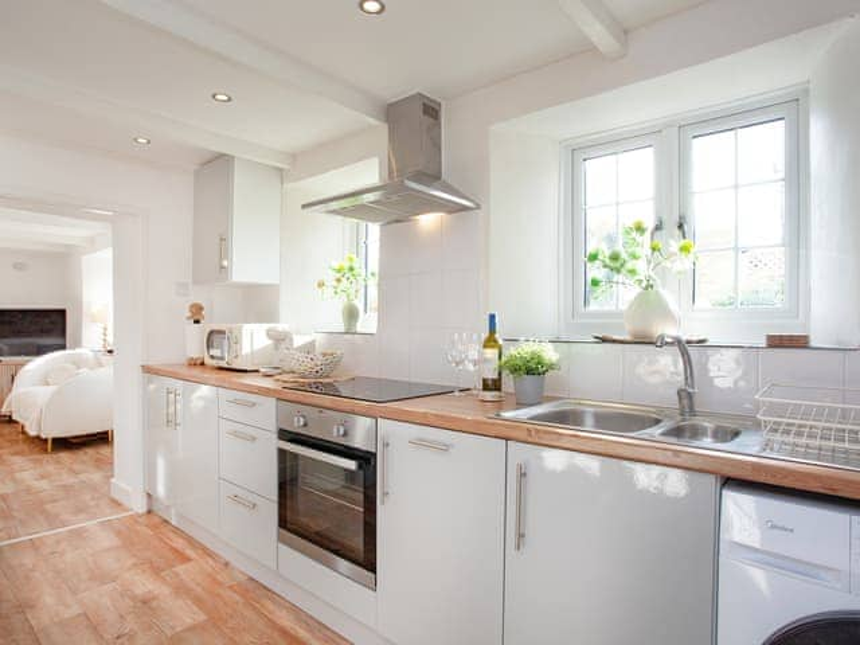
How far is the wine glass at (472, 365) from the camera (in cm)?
217.6
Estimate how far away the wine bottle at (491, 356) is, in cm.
195.1
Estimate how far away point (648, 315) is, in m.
1.89
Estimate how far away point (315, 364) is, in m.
2.44
